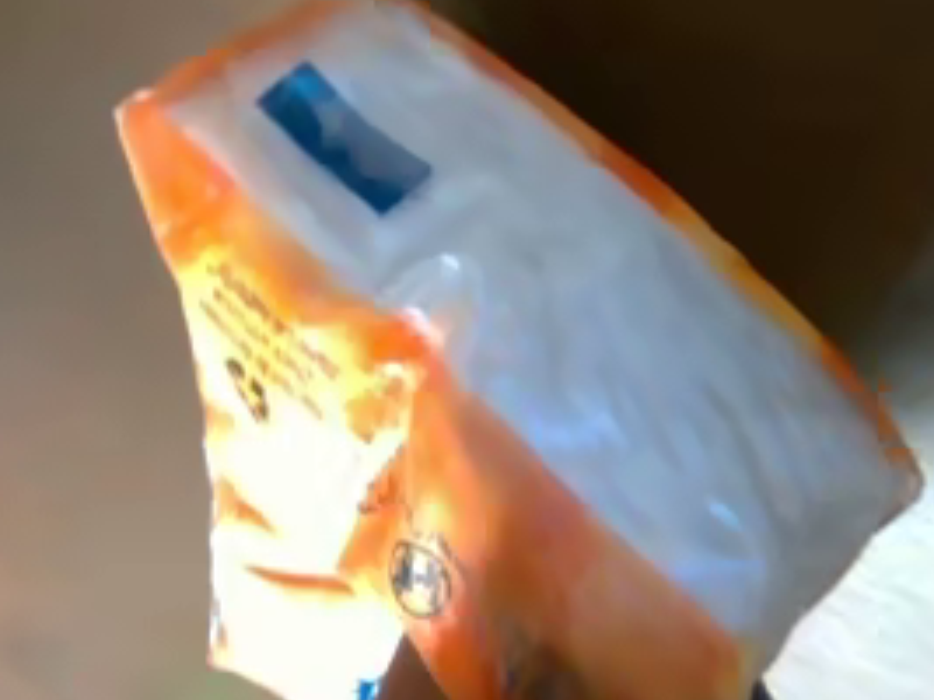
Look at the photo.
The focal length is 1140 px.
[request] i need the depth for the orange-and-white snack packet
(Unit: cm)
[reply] About 6.6 cm
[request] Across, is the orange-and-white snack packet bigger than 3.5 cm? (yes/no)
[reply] Yes
